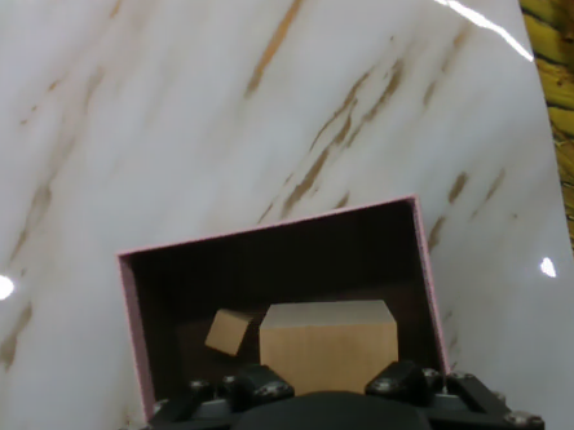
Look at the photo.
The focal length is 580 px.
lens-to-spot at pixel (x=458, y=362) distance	13.2 in
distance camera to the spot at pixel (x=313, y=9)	13.8 in
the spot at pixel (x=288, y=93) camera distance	13.8 in
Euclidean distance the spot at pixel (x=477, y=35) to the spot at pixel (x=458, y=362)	7.6 in
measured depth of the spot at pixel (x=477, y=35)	13.4 in
